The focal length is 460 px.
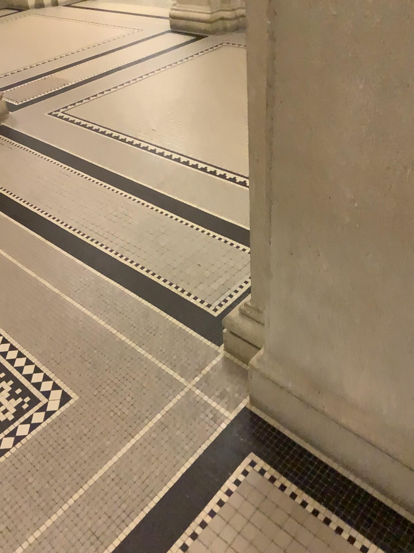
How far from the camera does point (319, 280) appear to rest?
3.66ft

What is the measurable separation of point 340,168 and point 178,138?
8.62ft

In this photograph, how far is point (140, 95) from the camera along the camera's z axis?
13.7 feet

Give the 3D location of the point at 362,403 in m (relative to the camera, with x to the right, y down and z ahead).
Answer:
(0.43, 0.36, 1.25)

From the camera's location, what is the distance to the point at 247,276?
6.82ft

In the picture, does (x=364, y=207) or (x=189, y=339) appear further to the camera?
(x=189, y=339)

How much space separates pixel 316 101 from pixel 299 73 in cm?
6

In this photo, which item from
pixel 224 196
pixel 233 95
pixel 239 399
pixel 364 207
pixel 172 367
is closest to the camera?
pixel 364 207

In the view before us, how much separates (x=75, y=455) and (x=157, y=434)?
0.28 meters

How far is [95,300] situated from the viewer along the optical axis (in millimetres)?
2111

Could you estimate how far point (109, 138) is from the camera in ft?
11.4

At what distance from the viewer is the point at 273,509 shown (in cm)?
135

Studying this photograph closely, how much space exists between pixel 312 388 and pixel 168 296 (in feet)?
2.96

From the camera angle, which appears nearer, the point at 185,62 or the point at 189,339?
the point at 189,339

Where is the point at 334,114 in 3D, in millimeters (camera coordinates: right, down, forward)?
(238, -289, 849)

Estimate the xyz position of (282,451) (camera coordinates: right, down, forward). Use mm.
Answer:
(246, 581, 1475)

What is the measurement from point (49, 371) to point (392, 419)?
126cm

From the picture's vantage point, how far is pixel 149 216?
8.56 ft

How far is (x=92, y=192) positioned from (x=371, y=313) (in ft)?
7.21

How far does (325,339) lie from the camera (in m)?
1.22

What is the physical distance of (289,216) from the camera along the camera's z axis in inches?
42.2

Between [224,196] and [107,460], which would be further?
[224,196]

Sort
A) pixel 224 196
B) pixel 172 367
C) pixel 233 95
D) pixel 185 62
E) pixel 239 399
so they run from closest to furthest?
1. pixel 239 399
2. pixel 172 367
3. pixel 224 196
4. pixel 233 95
5. pixel 185 62
